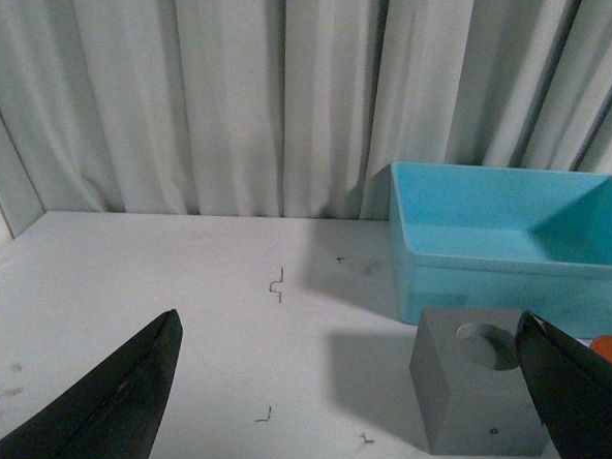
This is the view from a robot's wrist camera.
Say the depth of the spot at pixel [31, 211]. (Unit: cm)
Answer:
62.8 cm, roughly.
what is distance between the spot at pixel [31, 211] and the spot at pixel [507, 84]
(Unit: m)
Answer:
Just about 0.712 m.
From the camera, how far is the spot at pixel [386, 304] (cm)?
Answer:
I'd estimate 49.2 cm.
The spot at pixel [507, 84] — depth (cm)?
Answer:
About 53.8 cm.
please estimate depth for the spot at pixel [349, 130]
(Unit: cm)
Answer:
The spot at pixel [349, 130] sits about 57.0 cm away.
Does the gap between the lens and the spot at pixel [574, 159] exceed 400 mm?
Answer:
yes
